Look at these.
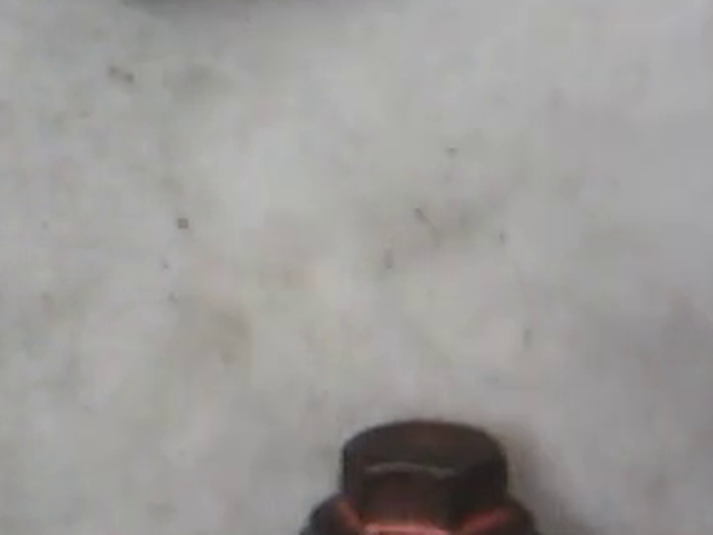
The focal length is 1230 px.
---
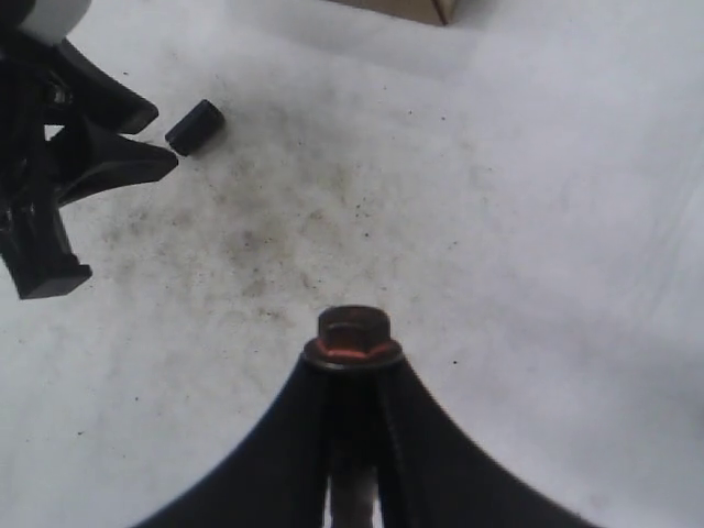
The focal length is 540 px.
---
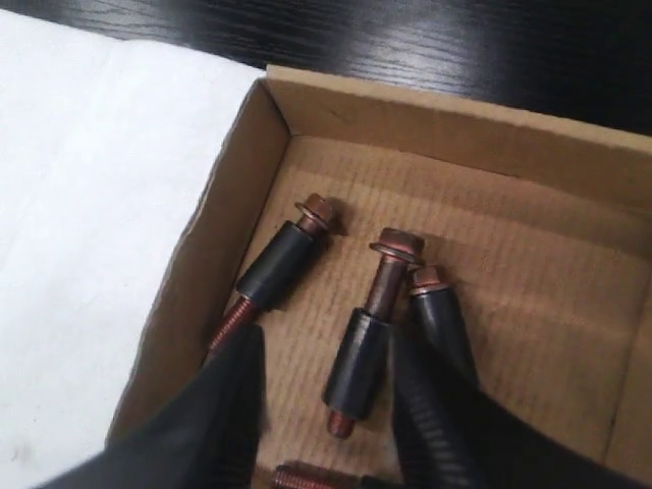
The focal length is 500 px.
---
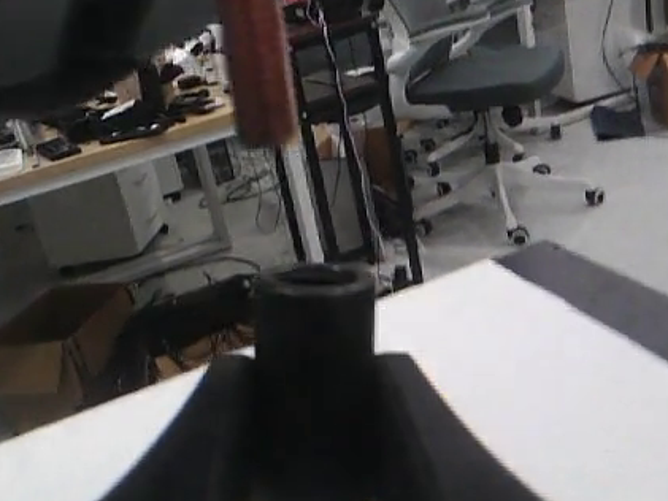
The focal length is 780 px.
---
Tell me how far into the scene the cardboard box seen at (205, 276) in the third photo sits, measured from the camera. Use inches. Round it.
8 inches
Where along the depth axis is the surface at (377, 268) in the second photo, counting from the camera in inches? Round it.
11 inches
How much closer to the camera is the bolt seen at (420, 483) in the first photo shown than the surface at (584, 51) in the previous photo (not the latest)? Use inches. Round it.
4 inches
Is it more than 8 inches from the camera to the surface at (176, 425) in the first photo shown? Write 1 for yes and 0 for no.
0
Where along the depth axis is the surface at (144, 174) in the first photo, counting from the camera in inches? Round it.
5 inches
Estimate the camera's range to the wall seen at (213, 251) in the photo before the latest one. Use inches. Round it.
8 inches
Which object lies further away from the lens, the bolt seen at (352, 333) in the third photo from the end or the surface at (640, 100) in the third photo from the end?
the surface at (640, 100) in the third photo from the end
